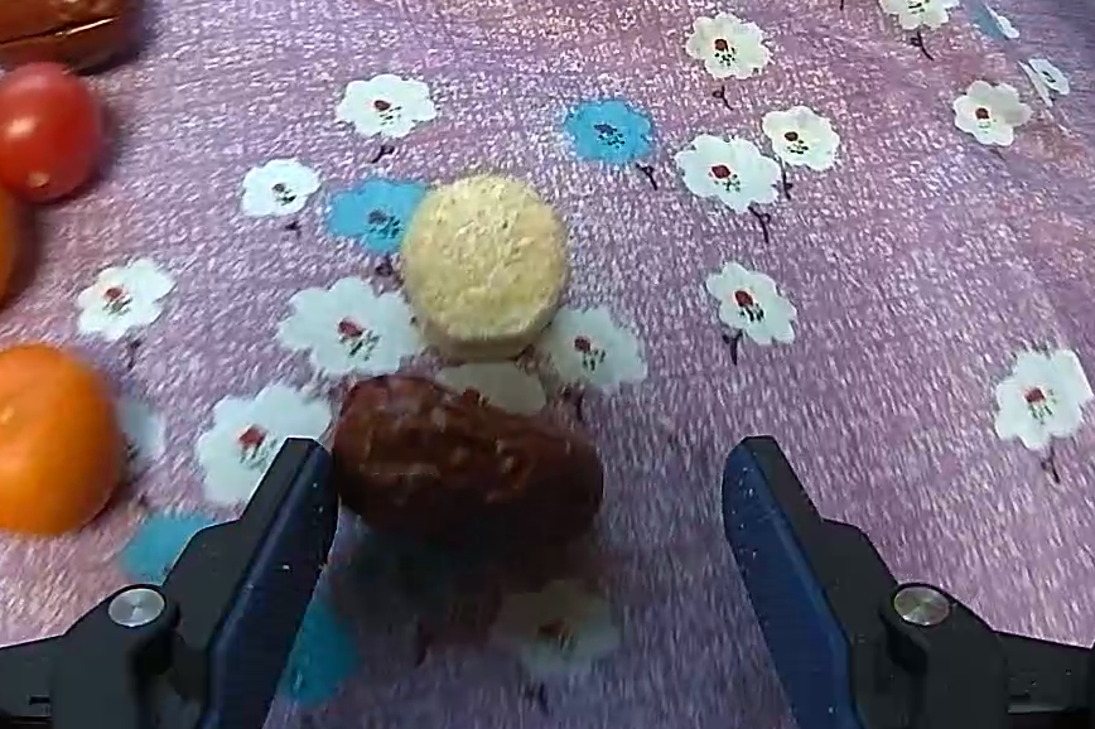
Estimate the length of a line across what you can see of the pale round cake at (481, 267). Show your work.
Actual size ≈ 3.0 cm
Endpoints: (400, 272), (569, 263)
Size in pixels = √((569 − 400)² + (272 − 263)²) = 169 px
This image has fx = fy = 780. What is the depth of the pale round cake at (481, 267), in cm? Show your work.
Depth = focal length × actual size ÷ size in pixels = 780 × 3.0 ÷ 169 = 13.8 cm
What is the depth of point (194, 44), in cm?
17.7
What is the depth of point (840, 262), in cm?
17.3
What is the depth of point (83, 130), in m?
0.14
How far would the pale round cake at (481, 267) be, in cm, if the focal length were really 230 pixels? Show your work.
Depth = focal length × actual size ÷ size in pixels = 230 × 3.0 ÷ 169 = 4.1 cm
